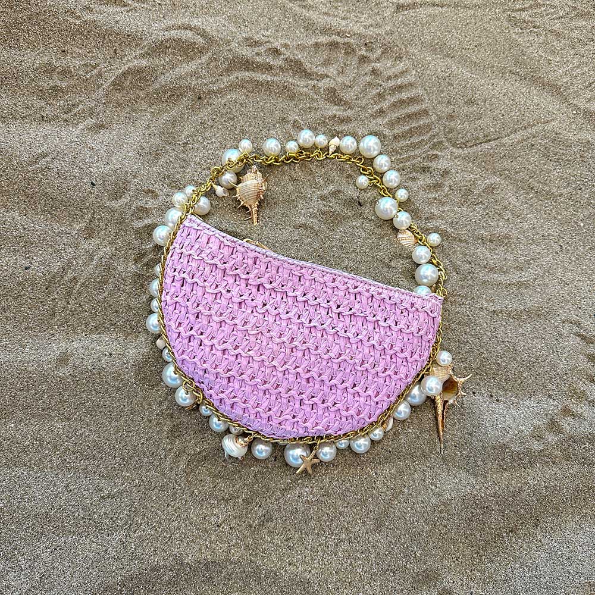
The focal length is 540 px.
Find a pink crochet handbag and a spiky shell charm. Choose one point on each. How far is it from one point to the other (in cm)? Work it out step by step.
Pink crochet handbag: at (289, 336), depth: about 47.9 cm
Spiky shell charm: at (251, 191), depth: about 50.2 cm
Difference in the image plane: about 13.7 cm
Depth difference = 50.2 - 47.9 = 2.3 cm
Straight-line distance = sqrt(difference in the image plane^2 + depth difference^2) = sqrt(13.7^2 + 2.3^2) = 13.9 cm
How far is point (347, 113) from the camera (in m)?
0.53
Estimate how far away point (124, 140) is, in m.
0.52
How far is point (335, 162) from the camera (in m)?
0.53
